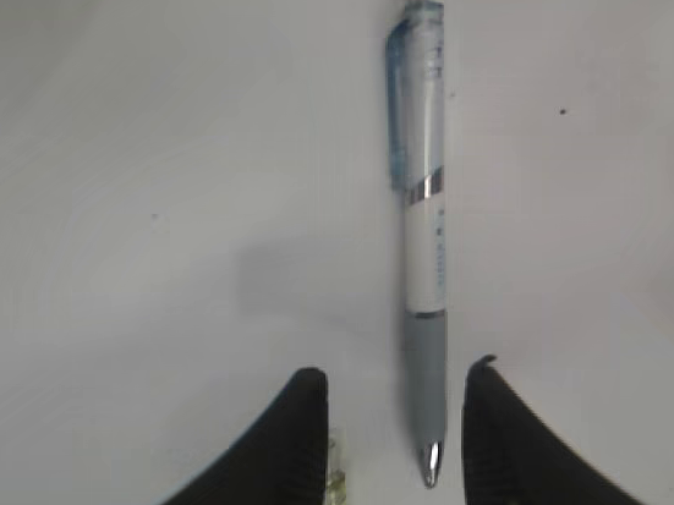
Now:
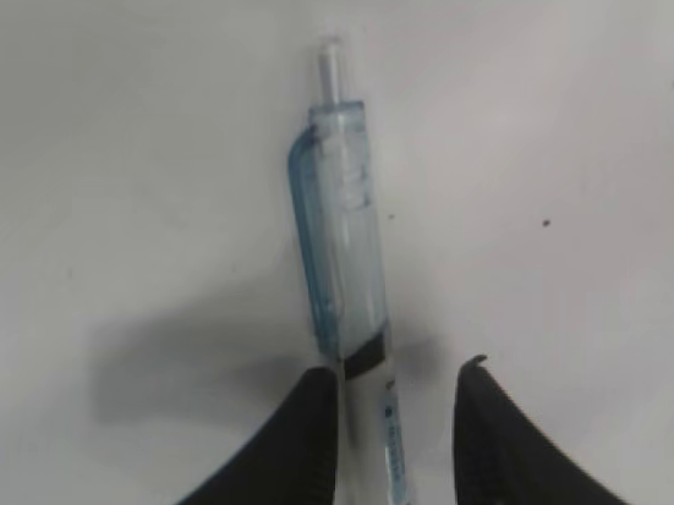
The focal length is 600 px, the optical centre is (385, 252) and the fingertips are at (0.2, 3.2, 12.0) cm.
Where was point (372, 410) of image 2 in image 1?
[426, 228]
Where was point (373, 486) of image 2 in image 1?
[421, 285]
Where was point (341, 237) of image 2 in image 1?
[418, 98]
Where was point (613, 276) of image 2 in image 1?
[611, 156]
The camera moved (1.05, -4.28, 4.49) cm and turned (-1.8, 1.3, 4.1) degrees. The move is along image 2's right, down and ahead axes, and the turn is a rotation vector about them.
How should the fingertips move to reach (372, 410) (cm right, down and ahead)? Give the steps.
Same point in image 1: (426, 228)
Lens distortion: small
Without the rotation = (426, 228) rotated by (1.8, -1.3, -4.1) degrees = (410, 207)
Parallax in y = 207 - 410 = -203 px
Pixels from centre = 207 - 252 = -45 px
Depth = (focal length * move down - pixels from centre * move ahead) / parallax = (600 * (-4.28) - (-45) * 4.49) / (-203) = (-2568 - (-202.05)) / (-203) = -2365.95 / (-203) = 11.7 cm
Right of the camera = (x - centre x) * depth / focal length = (372 - 385) * 11.7 / 600 = -0.3 cm
Down from the camera = (y - centre y) * depth / focal length = (410 - 252) * 11.7 / 600 = 3.1 cm
Offset = (right, down, depth) - fingertips = (-0.3, 3.1, 11.7) - (0.2, 3.2, 12.0) = (-0.5, -0.1, -0.3) cm
Between the fingers? yes
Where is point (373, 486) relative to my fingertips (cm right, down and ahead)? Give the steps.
Same point in image 1: (421, 285)
Lens distortion: small
Without the rotation = (421, 285) rotated by (1.8, -1.3, -4.1) degrees = (409, 264)
Parallax in y = 264 - 486 = -222 px
Pixels from centre = 264 - 252 = 12 px
Depth = (focal length * move down - pixels from centre * move ahead) / parallax = (600 * (-4.28) - 12 * 4.49) / (-222) = (-2568 - 53.88) / (-222) = -2621.88 / (-222) = 11.8 cm
Right of the camera = (x - centre x) * depth / focal length = (373 - 385) * 11.8 / 600 = -0.2 cm
Down from the camera = (y - centre y) * depth / focal length = (486 - 252) * 11.8 / 600 = 4.6 cm
Offset = (right, down, depth) - fingertips = (-0.2, 4.6, 11.8) - (0.2, 3.2, 12.0) = (-0.4, 1.4, -0.2) cm
Between the fingers? maybe
